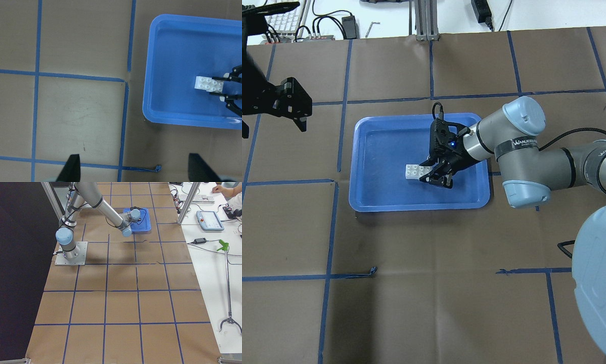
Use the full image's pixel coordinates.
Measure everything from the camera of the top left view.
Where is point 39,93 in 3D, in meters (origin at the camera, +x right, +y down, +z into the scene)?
(-0.219, 0.006, 0.477)

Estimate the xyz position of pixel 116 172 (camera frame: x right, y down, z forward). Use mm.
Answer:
(-13, 228, 492)

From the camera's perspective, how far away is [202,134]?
1.577 feet

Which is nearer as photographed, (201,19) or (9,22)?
(201,19)

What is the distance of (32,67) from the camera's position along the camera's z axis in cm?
47.2

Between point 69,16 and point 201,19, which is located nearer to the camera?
point 201,19

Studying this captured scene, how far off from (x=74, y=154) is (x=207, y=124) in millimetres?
359

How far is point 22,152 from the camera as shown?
491mm

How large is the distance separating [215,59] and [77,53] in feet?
1.193

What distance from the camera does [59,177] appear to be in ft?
0.364

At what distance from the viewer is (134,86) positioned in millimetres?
473

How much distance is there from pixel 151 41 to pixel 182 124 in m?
0.222

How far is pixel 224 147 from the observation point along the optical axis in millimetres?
483

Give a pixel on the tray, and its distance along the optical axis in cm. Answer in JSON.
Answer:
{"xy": [151, 76], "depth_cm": 44.0}

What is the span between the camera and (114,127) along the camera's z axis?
482 mm

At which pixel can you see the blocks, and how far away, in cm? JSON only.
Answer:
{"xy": [209, 84], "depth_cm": 44.9}

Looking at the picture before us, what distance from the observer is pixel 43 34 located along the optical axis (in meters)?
0.465

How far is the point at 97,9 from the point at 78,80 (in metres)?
0.187
